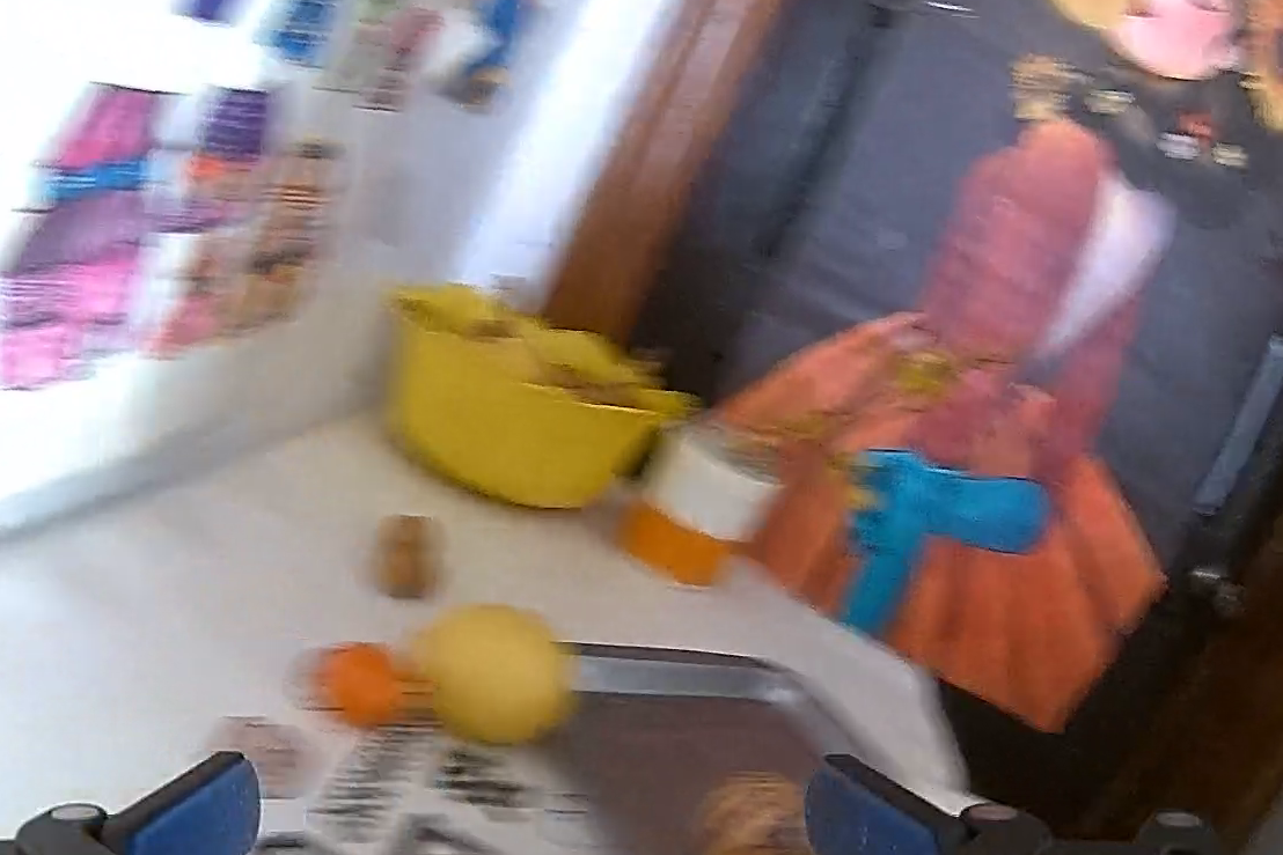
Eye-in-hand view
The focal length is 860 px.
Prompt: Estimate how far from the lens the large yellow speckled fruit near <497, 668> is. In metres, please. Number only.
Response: 0.317

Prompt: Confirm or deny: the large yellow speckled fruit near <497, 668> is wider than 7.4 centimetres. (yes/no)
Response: No.

